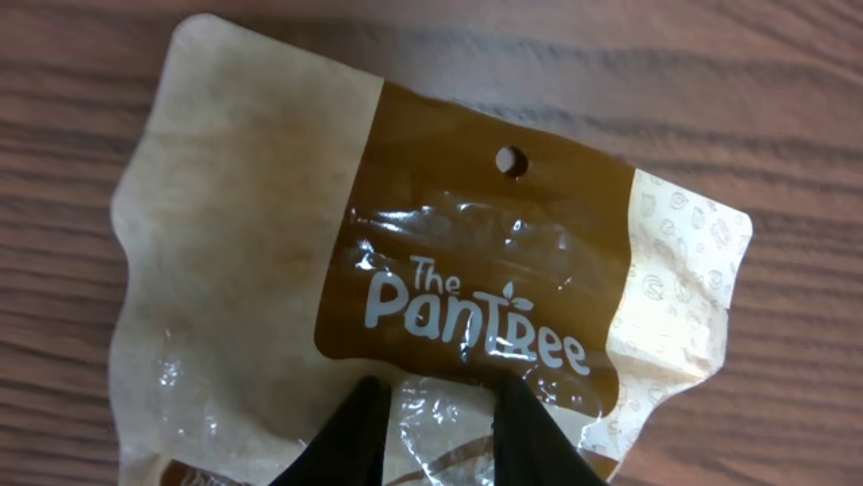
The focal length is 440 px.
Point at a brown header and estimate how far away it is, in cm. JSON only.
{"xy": [480, 261], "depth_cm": 9.6}
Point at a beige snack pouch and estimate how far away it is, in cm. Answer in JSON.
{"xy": [370, 234], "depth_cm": 9.1}
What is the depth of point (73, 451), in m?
0.109
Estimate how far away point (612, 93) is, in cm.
11.1
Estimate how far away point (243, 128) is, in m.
0.091
